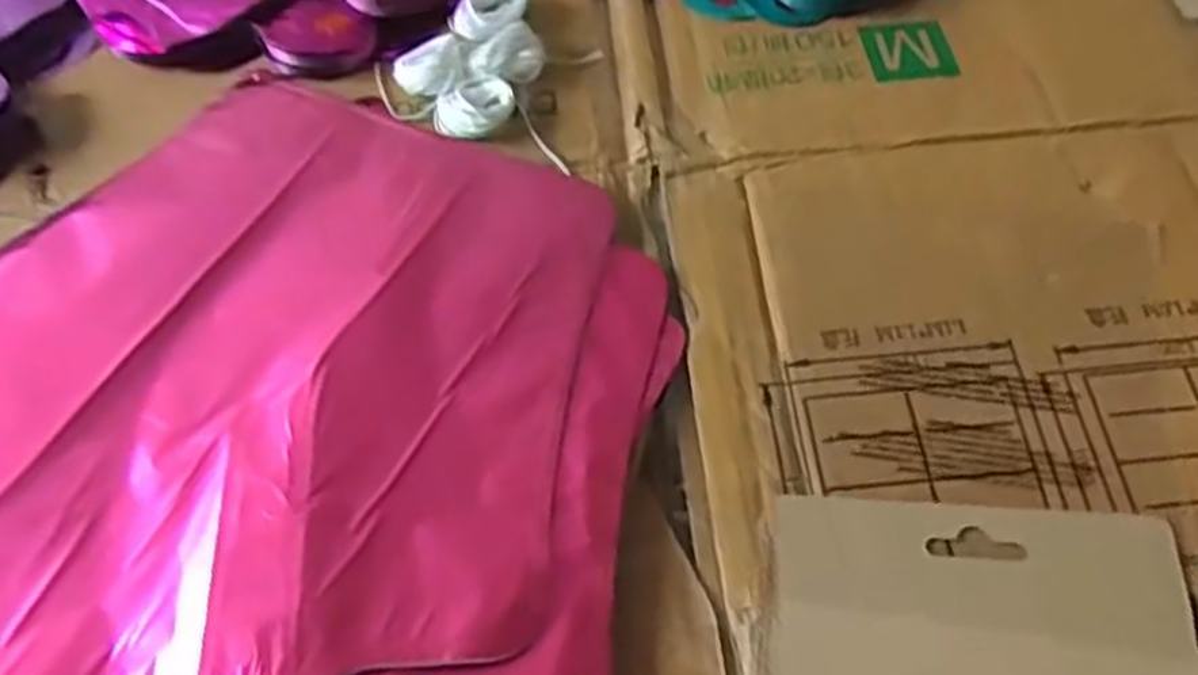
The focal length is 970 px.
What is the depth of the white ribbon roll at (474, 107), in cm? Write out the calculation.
Edges: (433, 107), (516, 107)
True size ≈ 3.1 cm
Apparent size = 516 - 433 = 83 px
Depth = focal length × true size / apparent size = 970 × 3.1 / 83 = 36.2 cm
